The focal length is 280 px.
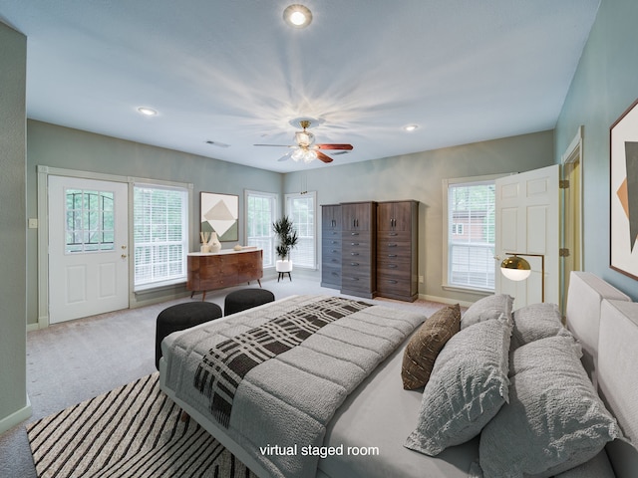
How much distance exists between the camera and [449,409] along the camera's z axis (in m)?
1.00

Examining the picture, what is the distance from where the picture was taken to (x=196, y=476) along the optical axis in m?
1.55

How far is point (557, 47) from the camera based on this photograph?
214 cm

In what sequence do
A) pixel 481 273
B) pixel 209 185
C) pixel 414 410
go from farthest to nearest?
pixel 209 185
pixel 481 273
pixel 414 410

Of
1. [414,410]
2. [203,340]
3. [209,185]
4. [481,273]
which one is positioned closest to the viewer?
[414,410]

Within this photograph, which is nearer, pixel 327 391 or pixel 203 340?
pixel 327 391

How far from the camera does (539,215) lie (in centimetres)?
312

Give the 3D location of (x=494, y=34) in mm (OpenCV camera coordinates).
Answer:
(1251, -1456, 1994)

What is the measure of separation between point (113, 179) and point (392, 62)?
419 cm

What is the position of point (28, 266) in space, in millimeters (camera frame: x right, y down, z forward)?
(-3691, 348, 3562)

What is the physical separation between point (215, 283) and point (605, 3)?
5.34m

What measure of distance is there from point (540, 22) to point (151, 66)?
116 inches

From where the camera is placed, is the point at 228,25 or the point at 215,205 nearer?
the point at 228,25

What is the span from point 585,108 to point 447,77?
1.06m

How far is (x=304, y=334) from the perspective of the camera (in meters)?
1.94

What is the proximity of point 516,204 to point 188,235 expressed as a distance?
5173mm

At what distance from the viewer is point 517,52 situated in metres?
2.20

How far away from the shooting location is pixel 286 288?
5906mm

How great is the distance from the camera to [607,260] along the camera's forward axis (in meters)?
1.63

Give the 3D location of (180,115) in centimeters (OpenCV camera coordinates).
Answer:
(-167, -150, 339)

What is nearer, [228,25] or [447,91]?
[228,25]

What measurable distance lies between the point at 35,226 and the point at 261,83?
343 cm

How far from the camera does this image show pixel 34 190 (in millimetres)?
3559
